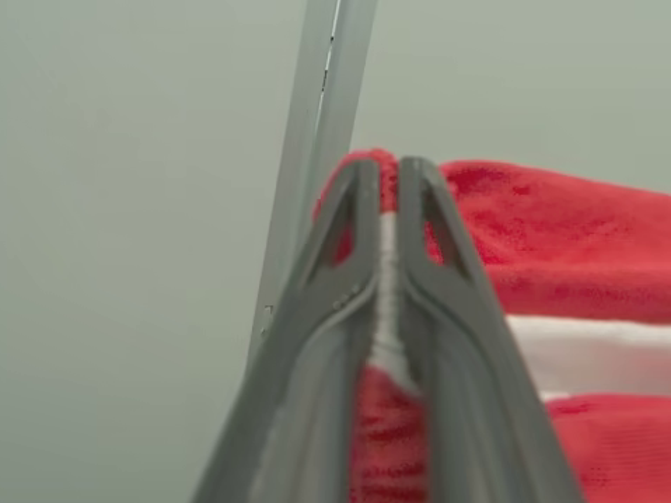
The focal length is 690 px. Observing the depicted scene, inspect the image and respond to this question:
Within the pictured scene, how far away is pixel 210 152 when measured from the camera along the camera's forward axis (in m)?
0.616

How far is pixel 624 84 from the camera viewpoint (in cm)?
75.0

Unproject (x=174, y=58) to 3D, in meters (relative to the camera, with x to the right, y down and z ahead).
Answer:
(-0.138, -0.166, 0.580)

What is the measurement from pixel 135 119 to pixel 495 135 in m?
0.367

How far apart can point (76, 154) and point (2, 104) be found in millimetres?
69

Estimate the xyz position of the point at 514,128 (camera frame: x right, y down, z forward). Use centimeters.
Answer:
(19.5, -13.2, 72.4)

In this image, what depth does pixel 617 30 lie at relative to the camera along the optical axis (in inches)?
28.57

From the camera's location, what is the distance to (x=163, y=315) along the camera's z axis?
64.8 centimetres

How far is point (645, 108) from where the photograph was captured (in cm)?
76.7

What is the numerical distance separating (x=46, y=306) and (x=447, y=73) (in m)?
0.430

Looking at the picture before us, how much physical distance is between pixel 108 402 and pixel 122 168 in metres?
0.215

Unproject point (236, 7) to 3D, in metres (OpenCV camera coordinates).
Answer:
(-0.087, -0.214, 0.585)

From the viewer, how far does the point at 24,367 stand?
61.5cm

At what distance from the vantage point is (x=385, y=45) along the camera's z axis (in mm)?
650

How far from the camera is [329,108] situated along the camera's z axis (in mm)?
648

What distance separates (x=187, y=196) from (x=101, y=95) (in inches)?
4.52

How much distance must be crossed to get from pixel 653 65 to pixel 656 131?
7.9 cm

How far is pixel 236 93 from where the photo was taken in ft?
1.997
